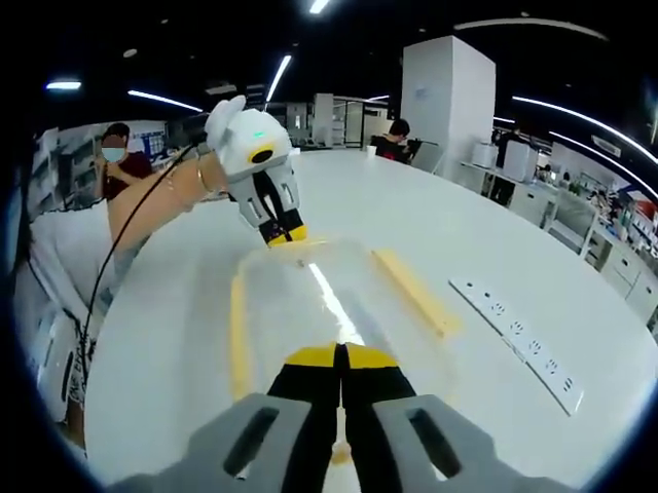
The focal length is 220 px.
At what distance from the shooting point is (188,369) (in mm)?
170

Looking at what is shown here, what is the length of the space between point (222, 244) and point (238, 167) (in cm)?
25.3

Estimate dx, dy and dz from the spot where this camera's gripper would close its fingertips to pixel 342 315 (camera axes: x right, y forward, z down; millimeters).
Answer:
(-7, 129, 25)

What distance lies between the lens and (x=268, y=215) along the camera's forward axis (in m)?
0.24

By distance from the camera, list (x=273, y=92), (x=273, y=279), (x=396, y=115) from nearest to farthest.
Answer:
(x=273, y=279) → (x=396, y=115) → (x=273, y=92)

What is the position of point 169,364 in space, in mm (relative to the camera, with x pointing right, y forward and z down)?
(-198, 168, 133)

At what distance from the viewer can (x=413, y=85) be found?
8.510 ft

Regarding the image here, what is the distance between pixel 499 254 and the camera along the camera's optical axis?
0.39 meters

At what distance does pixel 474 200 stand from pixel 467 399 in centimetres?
76.5

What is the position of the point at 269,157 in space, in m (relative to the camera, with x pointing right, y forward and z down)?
(-0.070, 0.199, -0.094)

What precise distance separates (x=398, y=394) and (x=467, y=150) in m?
3.40

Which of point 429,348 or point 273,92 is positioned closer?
point 429,348

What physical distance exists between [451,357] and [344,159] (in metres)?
1.31

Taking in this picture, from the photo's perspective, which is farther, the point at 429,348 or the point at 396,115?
the point at 396,115

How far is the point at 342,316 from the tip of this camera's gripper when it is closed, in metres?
0.13

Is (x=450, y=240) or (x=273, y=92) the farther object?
(x=273, y=92)

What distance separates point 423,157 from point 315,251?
5.433ft

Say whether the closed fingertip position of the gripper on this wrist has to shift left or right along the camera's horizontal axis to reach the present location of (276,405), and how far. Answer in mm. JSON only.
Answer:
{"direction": "left", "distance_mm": 31}

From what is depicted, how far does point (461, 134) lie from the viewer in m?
2.35

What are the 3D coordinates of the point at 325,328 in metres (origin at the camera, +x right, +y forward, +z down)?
(-0.016, 0.240, 0.090)

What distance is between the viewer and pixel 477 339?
216 mm

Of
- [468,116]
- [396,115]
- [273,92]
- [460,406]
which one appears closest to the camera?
[460,406]

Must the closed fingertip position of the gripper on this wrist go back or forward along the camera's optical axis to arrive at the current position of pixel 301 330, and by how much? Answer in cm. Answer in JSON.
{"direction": "forward", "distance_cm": 10.9}

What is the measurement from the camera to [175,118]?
397.6cm

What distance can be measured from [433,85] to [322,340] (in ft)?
11.37

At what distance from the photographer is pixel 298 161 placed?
120.5 cm

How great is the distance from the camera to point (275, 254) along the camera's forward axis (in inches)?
14.47
